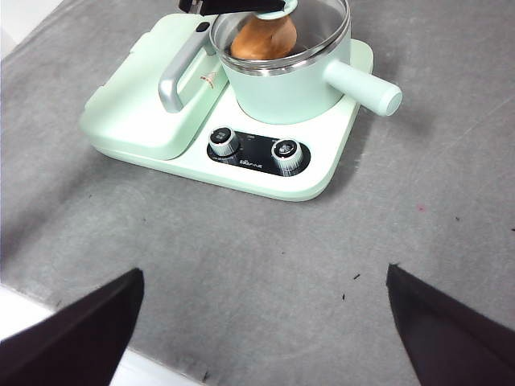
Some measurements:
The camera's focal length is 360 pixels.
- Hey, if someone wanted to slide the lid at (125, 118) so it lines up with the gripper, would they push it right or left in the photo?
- Right
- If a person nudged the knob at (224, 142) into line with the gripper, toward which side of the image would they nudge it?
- Right
